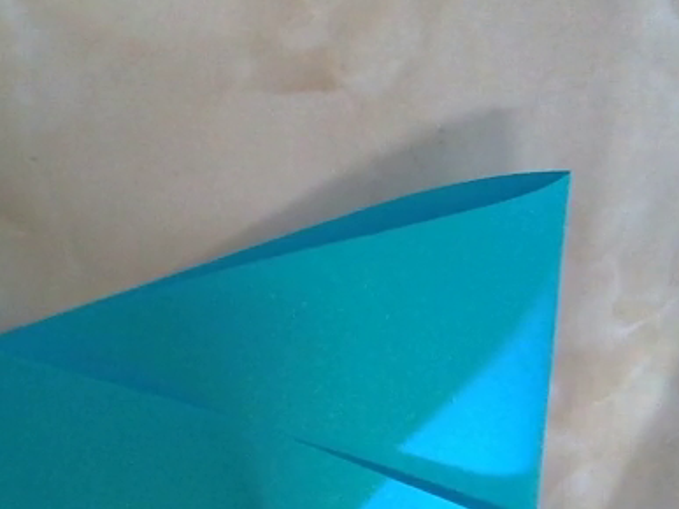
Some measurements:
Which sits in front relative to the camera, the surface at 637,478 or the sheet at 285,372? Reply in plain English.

Measured from the camera, the closer of the surface at 637,478 and the sheet at 285,372 is the sheet at 285,372.

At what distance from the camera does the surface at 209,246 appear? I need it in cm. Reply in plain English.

The surface at 209,246 lies at roughly 7.7 cm from the camera.

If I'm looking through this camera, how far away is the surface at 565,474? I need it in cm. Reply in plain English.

From where the picture was taken, the surface at 565,474 is about 14.0 cm away.

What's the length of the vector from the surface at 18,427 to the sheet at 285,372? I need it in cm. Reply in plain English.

The vector from the surface at 18,427 to the sheet at 285,372 has a length of 3.3 cm.

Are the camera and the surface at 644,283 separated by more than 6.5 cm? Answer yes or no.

Yes.

